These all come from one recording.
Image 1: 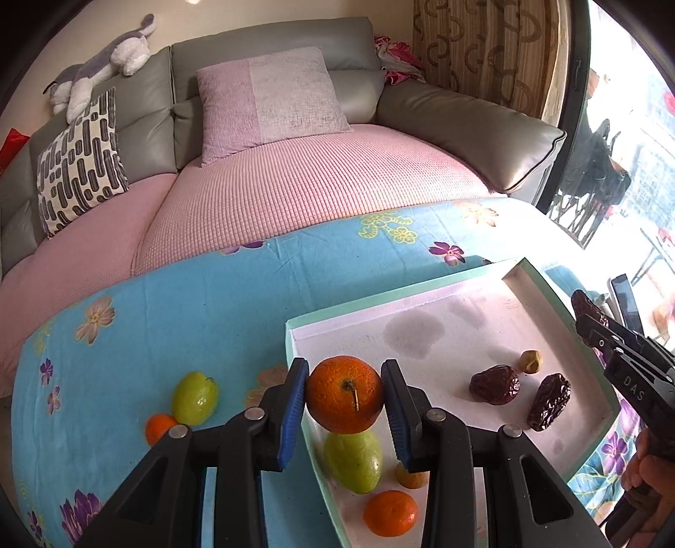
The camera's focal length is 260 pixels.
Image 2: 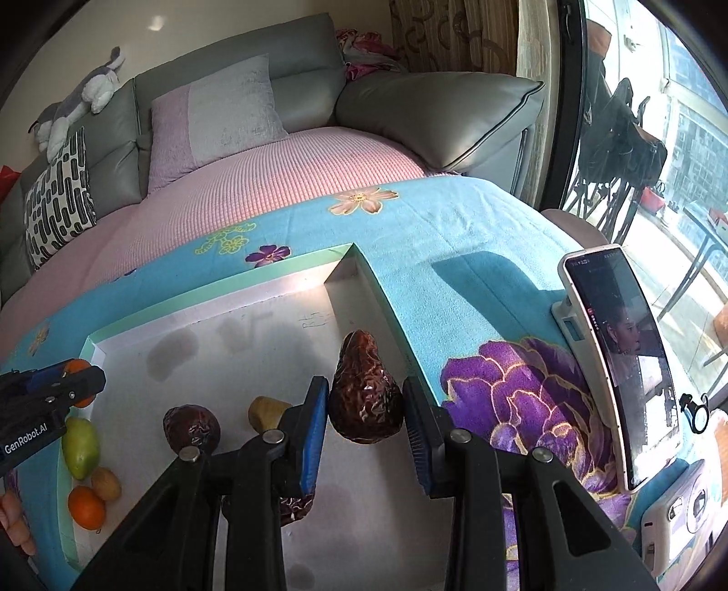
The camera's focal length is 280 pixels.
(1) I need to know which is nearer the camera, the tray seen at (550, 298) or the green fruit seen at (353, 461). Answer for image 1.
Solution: The green fruit
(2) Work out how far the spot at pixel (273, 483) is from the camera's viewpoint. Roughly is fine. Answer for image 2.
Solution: About 6 centimeters
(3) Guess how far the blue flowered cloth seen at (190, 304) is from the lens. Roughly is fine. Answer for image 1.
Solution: About 26 centimeters
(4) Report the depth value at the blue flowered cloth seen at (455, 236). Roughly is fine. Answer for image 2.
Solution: About 25 centimeters
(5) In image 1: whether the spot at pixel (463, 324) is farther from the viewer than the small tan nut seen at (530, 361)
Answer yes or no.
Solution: Yes
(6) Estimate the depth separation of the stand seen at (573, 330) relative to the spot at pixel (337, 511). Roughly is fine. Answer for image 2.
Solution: About 5 centimeters
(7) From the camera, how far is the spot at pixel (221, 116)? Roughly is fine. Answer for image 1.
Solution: About 50 centimeters
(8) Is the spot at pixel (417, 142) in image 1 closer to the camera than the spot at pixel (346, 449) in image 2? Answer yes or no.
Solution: No
